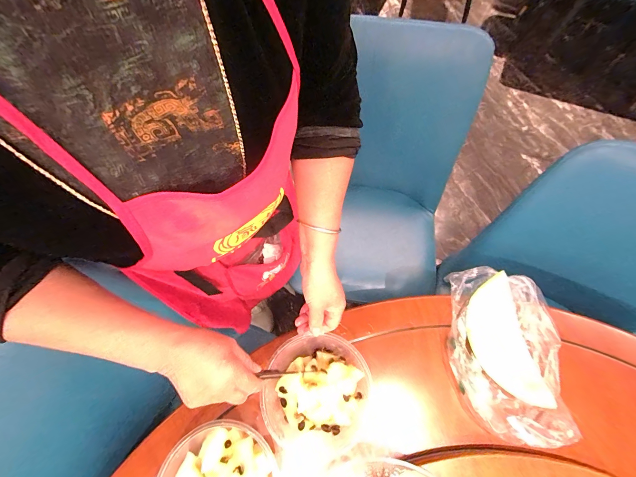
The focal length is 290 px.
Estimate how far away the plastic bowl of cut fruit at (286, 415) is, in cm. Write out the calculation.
Opposite edges: (314, 336), (314, 458)
True span ≈ 19.8 cm
Apparent span = 458 − 336 = 122 px
Depth = focal length × true span ÷ apparent span = 290 × 19.8 ÷ 122 = 47.1 cm
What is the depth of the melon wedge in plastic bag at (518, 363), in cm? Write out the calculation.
Opposite edges: (485, 266), (525, 446)
True span ≈ 31.1 cm
Apparent span = √((525 − 485)² + (446 − 266)²) = 184 px
Depth = focal length × true span ÷ apparent span = 290 × 31.1 ÷ 184 = 49.0 cm
